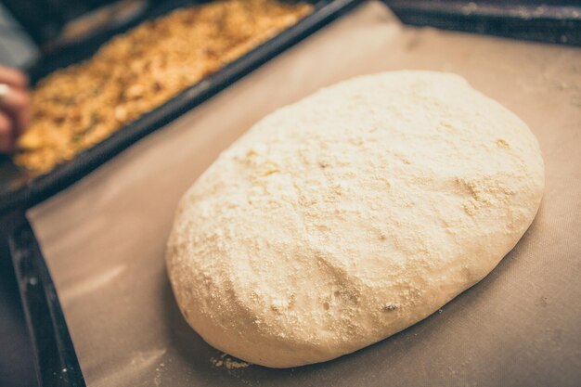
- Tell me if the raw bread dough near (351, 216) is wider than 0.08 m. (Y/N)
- Y.
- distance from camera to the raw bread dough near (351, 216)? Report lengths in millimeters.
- 323 mm.
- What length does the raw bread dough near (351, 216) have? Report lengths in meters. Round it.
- 0.27 m.
